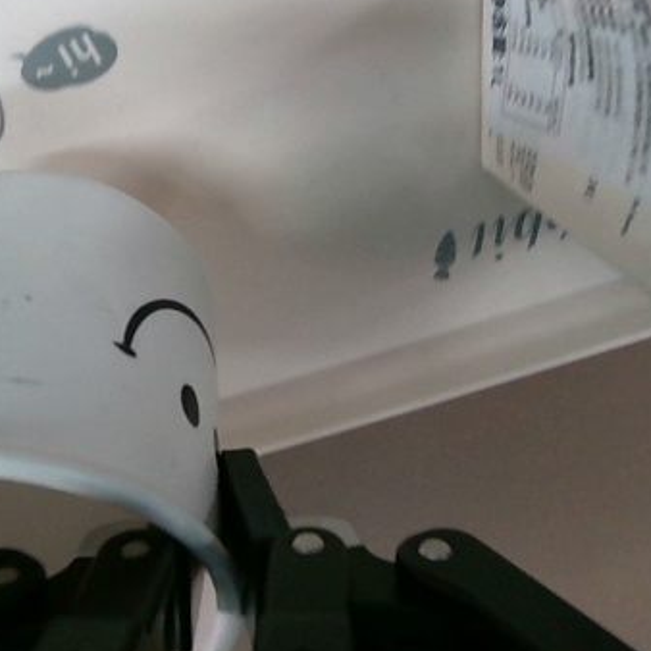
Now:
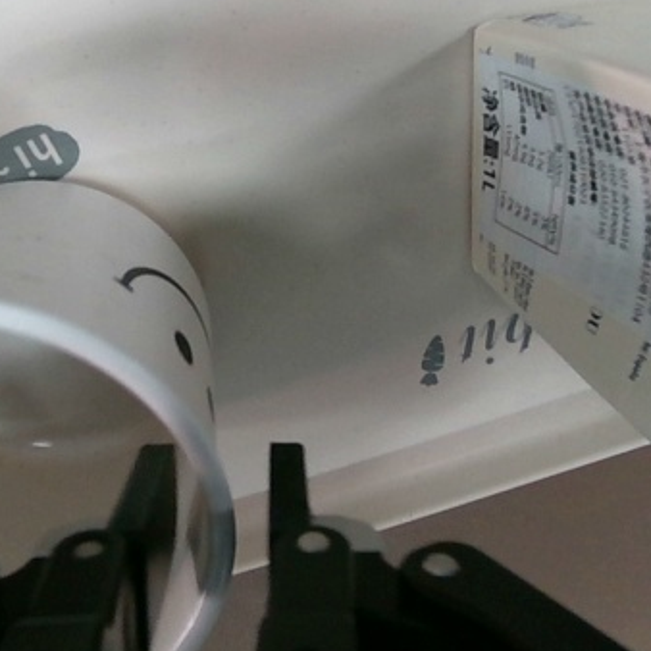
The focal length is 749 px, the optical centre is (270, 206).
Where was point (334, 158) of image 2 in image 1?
[352, 59]
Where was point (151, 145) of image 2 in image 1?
[183, 45]
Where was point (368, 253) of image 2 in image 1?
[385, 151]
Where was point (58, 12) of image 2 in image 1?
out of view
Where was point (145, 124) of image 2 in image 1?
[177, 25]
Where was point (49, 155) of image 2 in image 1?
[89, 54]
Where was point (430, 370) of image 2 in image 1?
[442, 265]
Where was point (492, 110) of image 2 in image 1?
[499, 8]
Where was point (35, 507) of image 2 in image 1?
hidden
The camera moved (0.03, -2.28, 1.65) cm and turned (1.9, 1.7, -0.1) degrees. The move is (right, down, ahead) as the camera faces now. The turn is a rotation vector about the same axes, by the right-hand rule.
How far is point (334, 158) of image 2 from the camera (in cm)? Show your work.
Match in image 1: (352, 59)
Lens distortion: small
Corrected for the turn = (352, 59) rotated by (-1.9, -1.7, 0.1) degrees = (329, 85)
Disparity in y = 85 − 158 = -73 px
Pixels from centre = 85 − 206 = -121 px
Depth = (focal length × move down − pixels from centre × move ahead) ÷ disparity = (749 × (-2.28) − (-121) × 1.65) ÷ (-73) = (-1707.72 − (-199.65)) ÷ (-73) = -1508.07 ÷ (-73) = 20.7 cm
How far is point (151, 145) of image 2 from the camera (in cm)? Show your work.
Match in image 1: (183, 45)
Lens distortion: small
Corrected for the turn = (183, 45) rotated by (-1.9, -1.7, 0.1) degrees = (161, 70)
Disparity in y = 70 − 145 = -75 px
Pixels from centre = 70 − 206 = -136 px
Depth = (focal length × move down − pixels from centre × move ahead) ÷ disparity = (749 × (-2.28) − (-136) × 1.65) ÷ (-75) = (-1707.72 − (-224.4)) ÷ (-75) = -1483.32 ÷ (-75) = 19.8 cm
